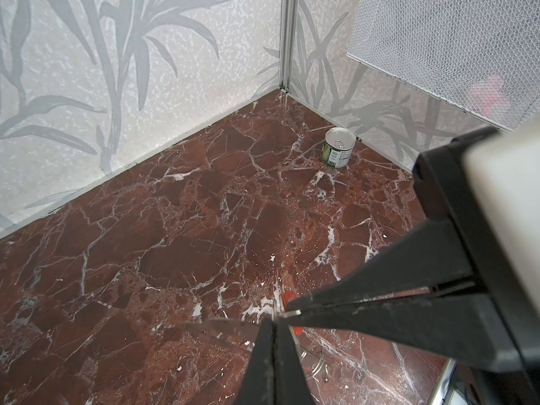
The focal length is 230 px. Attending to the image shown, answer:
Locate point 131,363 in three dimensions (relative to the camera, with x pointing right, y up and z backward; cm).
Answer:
(-21.2, -23.1, -35.3)

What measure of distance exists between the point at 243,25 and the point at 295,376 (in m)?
0.73

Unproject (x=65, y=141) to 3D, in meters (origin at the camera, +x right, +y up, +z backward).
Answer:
(-0.423, 0.117, -0.479)

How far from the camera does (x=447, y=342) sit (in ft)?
0.24

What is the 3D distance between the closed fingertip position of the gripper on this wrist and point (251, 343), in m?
0.32

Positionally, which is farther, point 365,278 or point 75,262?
point 75,262

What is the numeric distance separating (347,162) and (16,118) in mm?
667

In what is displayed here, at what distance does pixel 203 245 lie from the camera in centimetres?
46.0

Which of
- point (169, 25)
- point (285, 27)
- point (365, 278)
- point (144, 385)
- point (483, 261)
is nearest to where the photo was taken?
point (483, 261)

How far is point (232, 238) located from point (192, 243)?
81mm

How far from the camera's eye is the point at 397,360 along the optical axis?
360mm

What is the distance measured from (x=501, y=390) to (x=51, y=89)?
64.9cm

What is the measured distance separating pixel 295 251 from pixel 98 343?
0.36 m

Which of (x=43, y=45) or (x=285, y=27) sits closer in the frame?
(x=43, y=45)

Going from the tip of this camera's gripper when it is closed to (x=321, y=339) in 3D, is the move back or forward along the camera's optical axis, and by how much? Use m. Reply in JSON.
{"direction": "forward", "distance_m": 0.280}

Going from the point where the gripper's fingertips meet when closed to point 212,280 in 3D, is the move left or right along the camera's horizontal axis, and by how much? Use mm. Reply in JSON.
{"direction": "left", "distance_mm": 107}

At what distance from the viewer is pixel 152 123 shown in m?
0.58

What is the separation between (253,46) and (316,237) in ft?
1.81

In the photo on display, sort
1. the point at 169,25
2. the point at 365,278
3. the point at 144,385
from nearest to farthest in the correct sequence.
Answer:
the point at 365,278
the point at 144,385
the point at 169,25

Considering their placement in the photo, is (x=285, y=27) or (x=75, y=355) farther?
(x=285, y=27)

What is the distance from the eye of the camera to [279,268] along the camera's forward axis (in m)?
0.44

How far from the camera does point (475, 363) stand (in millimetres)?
68

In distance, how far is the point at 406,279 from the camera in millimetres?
83

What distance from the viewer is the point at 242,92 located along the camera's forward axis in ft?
2.40

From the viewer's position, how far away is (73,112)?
46.1cm

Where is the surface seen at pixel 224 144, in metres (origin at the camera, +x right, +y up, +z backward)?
(-0.123, 0.146, -0.615)

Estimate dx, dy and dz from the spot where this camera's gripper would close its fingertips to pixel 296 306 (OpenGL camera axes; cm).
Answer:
(1.1, 0.4, -1.6)
